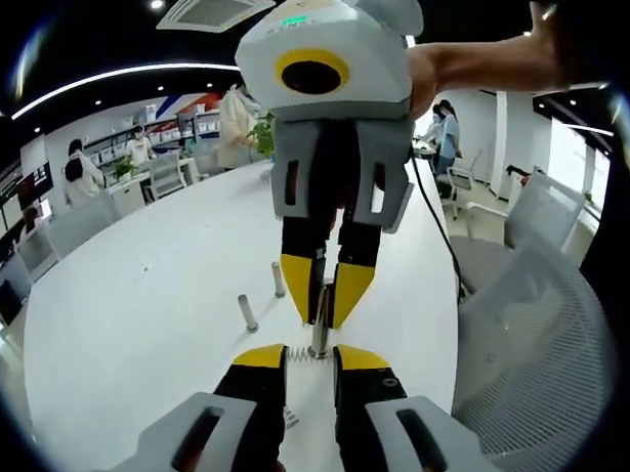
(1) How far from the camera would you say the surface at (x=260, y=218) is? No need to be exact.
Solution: Around 0.58 m.
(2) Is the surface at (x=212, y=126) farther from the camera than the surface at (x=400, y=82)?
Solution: Yes.
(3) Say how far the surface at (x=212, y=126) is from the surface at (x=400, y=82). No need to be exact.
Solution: Around 6.28 m.
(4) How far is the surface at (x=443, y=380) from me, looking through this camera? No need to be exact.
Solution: Around 0.18 m.
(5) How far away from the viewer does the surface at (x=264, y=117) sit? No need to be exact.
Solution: Around 0.76 m.
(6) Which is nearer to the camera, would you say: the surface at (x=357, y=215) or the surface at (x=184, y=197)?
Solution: The surface at (x=357, y=215).
